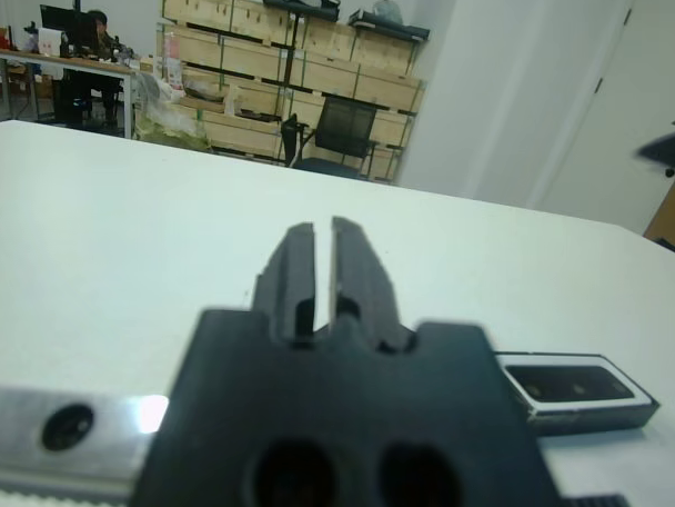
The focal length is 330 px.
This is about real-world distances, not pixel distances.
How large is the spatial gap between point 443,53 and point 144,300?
3.003m

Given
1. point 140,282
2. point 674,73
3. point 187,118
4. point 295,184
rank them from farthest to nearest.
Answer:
point 187,118 → point 674,73 → point 295,184 → point 140,282

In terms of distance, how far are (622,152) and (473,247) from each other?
249.5cm

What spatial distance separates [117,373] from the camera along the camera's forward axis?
0.601 feet

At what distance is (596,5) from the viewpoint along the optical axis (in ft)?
7.755

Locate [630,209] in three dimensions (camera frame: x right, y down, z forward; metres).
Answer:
(1.818, -0.273, 2.082)

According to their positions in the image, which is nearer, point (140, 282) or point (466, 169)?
point (140, 282)

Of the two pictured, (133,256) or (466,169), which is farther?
(466,169)

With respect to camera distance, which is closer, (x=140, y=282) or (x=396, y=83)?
(x=140, y=282)

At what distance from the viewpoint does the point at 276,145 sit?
9.113 feet

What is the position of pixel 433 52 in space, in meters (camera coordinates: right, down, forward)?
(0.774, -1.621, 2.685)

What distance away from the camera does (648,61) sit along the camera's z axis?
6.947 feet

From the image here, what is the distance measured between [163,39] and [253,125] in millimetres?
1182

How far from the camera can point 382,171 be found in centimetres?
313.4

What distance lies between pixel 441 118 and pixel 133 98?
8.541ft

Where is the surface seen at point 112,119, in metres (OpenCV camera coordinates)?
(-2.313, -1.379, 3.266)

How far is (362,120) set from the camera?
2608 mm

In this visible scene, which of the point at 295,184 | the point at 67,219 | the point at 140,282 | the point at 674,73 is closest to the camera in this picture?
the point at 140,282

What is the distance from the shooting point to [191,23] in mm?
2801

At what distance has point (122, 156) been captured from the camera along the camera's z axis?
530 millimetres

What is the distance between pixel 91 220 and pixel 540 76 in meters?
3.193

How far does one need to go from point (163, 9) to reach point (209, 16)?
391mm

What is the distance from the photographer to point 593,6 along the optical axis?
2.372m
